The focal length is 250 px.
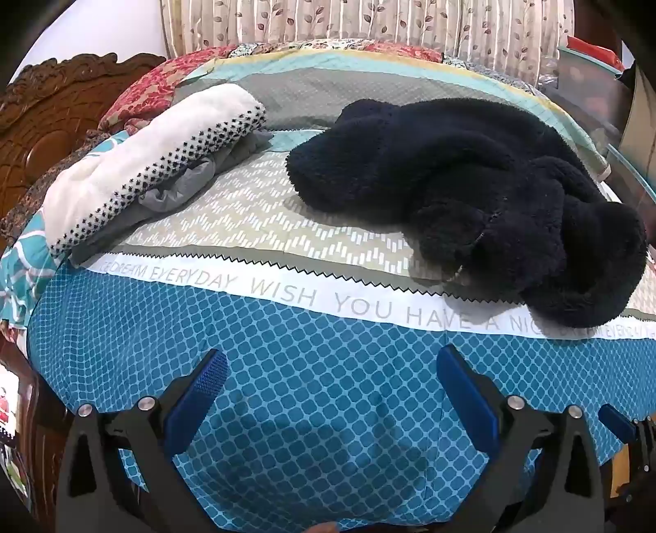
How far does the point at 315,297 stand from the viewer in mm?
240

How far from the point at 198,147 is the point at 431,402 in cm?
46.0

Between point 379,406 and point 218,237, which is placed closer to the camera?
point 379,406

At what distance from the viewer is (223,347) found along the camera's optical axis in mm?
206

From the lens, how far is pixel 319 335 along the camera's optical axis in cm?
21.6

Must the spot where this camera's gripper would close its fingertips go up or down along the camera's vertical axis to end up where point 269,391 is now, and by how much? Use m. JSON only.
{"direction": "down", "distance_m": 0.055}

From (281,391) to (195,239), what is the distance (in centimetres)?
23.0

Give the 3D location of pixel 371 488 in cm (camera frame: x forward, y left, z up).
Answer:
(13.3, -3.1, -15.2)

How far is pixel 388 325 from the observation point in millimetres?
219

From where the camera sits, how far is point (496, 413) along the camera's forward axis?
0.197 ft

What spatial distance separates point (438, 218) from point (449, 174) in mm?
55

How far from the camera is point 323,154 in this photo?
26.0cm

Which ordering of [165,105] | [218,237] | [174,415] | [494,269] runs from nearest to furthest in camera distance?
[174,415] → [494,269] → [218,237] → [165,105]

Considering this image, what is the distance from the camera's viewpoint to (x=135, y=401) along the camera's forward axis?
6.47 inches

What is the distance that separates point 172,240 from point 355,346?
28.2 centimetres

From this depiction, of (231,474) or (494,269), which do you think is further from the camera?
(494,269)

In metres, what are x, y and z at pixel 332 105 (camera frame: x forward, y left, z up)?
(0.469, -0.008, 0.388)

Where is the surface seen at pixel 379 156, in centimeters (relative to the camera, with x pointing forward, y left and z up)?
(24.7, -5.6, 13.3)

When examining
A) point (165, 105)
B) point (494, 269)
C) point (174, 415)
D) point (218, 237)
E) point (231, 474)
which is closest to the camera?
point (174, 415)

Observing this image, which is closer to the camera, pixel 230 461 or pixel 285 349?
pixel 230 461

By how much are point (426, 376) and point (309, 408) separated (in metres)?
0.10

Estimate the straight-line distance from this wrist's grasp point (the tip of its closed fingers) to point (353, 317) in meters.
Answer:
0.10

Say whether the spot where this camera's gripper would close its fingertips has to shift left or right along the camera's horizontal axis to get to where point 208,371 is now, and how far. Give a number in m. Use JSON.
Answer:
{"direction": "left", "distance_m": 0.051}

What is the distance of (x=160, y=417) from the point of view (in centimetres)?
6.1

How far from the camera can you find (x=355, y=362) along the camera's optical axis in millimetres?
199

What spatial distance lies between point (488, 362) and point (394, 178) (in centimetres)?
20.8

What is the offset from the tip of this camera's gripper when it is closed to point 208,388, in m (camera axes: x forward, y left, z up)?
(-0.039, 0.051, -0.012)
